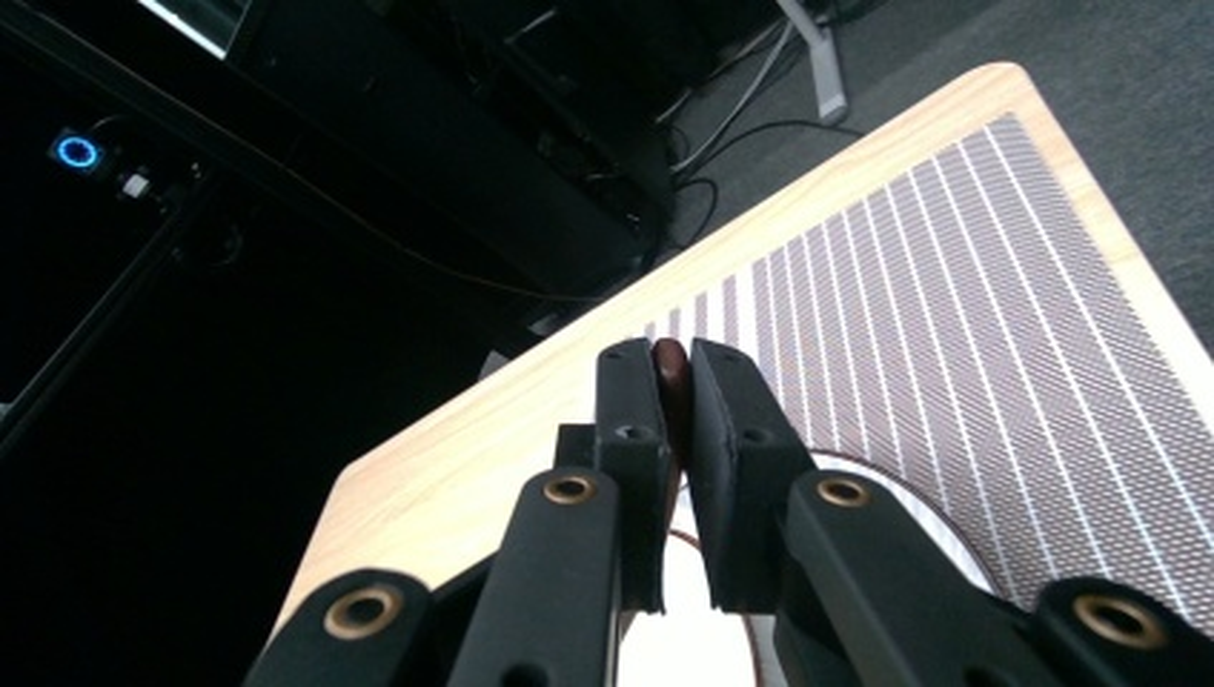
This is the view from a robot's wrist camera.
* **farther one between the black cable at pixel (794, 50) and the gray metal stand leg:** the black cable
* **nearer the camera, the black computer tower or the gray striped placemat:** the gray striped placemat
